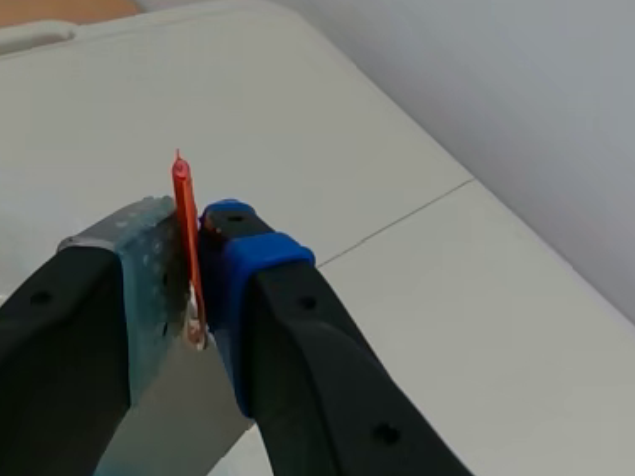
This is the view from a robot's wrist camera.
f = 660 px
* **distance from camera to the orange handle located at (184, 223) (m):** 0.12
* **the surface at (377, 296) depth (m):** 0.45
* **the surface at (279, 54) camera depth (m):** 0.58
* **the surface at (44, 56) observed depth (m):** 0.48
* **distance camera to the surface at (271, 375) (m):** 0.09
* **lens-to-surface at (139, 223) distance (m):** 0.11
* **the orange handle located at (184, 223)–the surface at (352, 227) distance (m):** 0.36
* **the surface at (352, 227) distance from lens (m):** 0.48
